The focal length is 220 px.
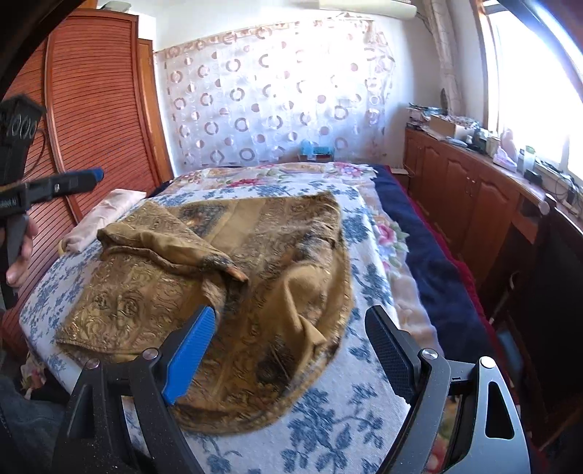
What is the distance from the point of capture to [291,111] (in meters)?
1.724

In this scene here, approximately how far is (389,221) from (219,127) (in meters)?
1.787

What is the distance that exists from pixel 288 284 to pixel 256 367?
0.064 meters

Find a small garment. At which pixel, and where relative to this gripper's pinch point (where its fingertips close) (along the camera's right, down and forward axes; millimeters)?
[219, 277], offset (-64, -11, 65)

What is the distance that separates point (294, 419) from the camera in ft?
0.403

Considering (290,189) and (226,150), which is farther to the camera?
(226,150)

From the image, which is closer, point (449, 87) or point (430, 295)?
point (430, 295)

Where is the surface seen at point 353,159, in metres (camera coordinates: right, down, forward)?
(0.575, -0.812, 1.901)

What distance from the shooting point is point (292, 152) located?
1959mm

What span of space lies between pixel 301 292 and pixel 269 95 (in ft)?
6.618

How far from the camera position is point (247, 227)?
0.280m

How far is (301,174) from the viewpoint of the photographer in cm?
126.6

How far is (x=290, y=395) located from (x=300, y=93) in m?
2.067

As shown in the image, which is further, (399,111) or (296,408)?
(399,111)

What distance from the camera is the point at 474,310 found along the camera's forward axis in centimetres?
41.2

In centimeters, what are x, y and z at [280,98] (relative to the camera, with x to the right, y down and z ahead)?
(-8.4, -130.1, 165.7)

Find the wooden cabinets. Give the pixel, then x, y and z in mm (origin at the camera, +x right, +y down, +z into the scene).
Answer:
[474, 190], at (1017, -326, 914)

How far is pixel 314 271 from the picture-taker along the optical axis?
18.1 cm

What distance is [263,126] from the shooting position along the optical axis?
5.984ft
